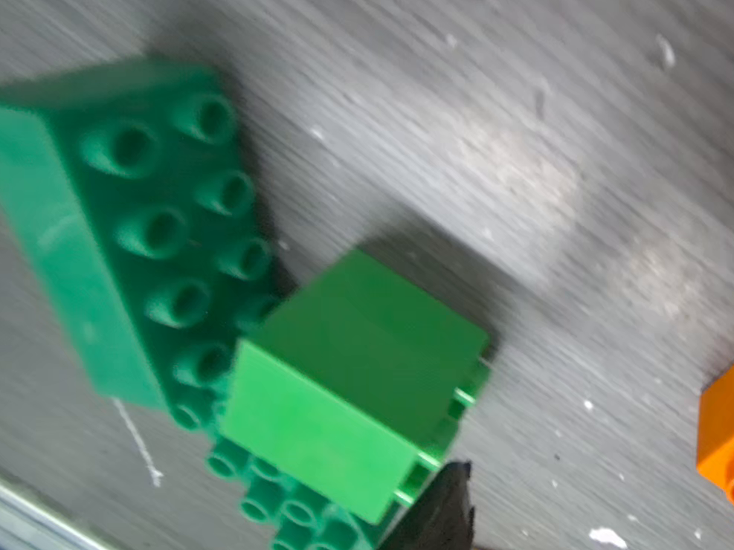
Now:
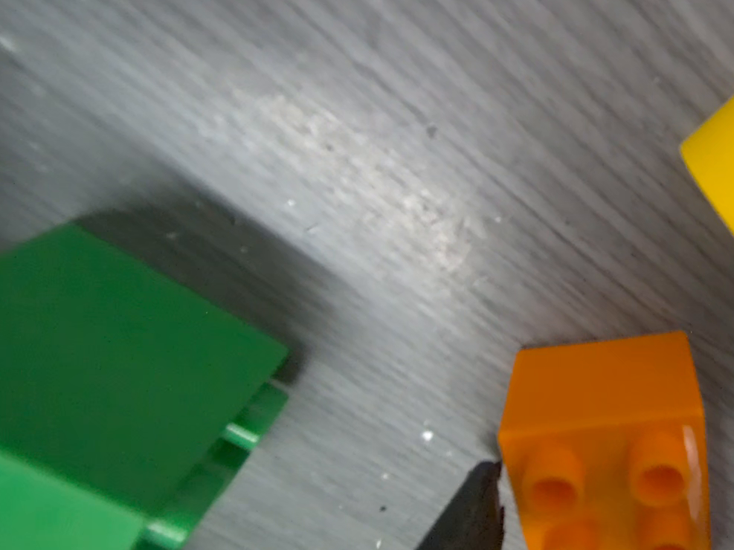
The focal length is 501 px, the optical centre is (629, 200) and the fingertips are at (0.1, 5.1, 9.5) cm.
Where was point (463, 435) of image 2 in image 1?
[615, 407]
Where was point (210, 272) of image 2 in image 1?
[437, 279]
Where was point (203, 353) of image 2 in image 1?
[437, 338]
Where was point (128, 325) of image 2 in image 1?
[393, 318]
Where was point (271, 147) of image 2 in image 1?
[474, 192]
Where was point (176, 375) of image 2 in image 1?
[424, 353]
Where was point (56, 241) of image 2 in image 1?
[348, 260]
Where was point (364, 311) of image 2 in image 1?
[539, 309]
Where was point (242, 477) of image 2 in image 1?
[462, 425]
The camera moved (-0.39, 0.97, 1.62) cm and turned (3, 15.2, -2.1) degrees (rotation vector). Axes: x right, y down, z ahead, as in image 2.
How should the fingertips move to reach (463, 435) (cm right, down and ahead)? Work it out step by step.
In image 1: (615, 407)
Lens distortion: small, but non-square pixels can throw off triangulation
Depth ~ 9.8 cm
Right of the camera ~ -3.2 cm
Down from the camera ~ 4.3 cm
Offset = (right, down, depth) - fingertips = (-3.2, 4.3, 9.8) - (0.1, 5.1, 9.5) = (-3.3, -0.8, 0.3) cm
Is that point where the fingertips would close? maybe
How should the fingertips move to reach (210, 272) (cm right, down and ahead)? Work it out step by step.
In image 1: (437, 279)
Lens distortion: small
Without the rotation = (437, 279) rotated by (-3, -15.2, 2.1) degrees = (256, 310)
Disparity in x = 256 - 210 = 46 px
Pixels from centre = 256 - 629 = -373 px
Depth = (focal length * move right - pixels from centre * move ahead) / disparity = (501 * (-0.39) - (-373) * 1.62) / 46 = (-195.39 - (-604.26)) / 46 = 408.87 / 46 = 8.9 cm
Right of the camera = (x - centre x) * depth / focal length = (210 - 629) * 8.9 / 501 = -7.4 cm
Down from the camera = (y - centre y) * depth / focal length = (272 - 200) * 8.9 / 501 = 1.3 cm
Offset = (right, down, depth) - fingertips = (-7.4, 1.3, 8.9) - (0.1, 5.1, 9.5) = (-7.5, -3.8, -0.6) cm
Is that point where the fingertips would close? no
